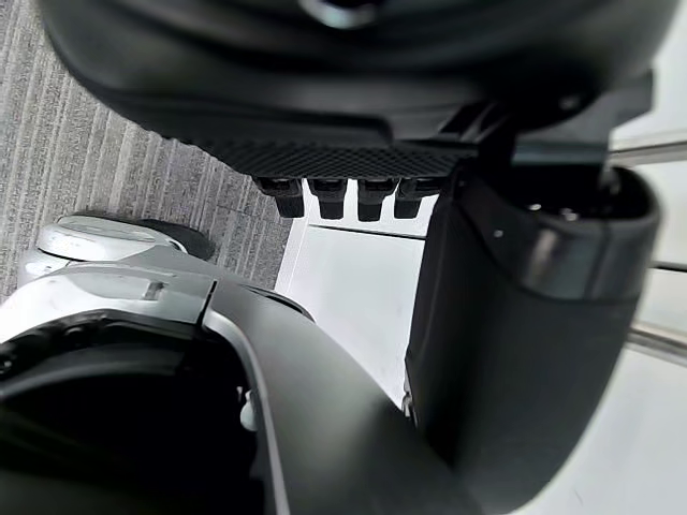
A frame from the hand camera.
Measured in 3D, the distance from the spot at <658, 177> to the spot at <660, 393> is 0.078 m.
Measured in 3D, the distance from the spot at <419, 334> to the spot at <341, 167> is 0.044 m.
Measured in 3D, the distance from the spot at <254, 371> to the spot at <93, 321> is 0.059 m.
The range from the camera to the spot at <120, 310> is 0.088 m.
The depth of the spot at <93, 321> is 0.086 m.
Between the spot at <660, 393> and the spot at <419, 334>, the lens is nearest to the spot at <419, 334>.
